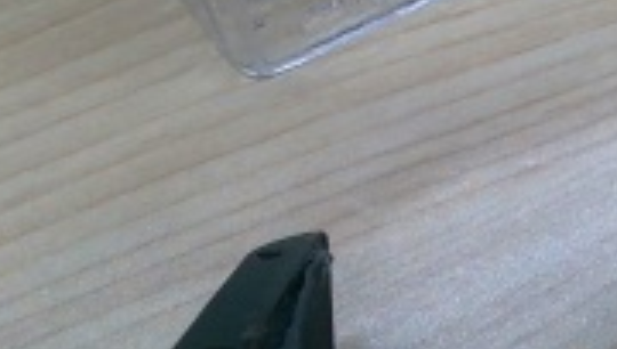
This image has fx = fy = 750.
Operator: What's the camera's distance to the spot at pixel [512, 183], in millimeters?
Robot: About 121 millimeters
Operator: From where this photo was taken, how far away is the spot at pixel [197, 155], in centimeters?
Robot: About 13.5 centimeters
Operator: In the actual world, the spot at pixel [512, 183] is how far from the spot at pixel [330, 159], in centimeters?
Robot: About 3.1 centimeters
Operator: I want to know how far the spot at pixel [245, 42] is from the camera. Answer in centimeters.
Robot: About 13.7 centimeters
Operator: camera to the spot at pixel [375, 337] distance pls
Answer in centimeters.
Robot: About 10.9 centimeters
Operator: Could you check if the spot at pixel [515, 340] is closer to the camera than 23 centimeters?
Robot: Yes
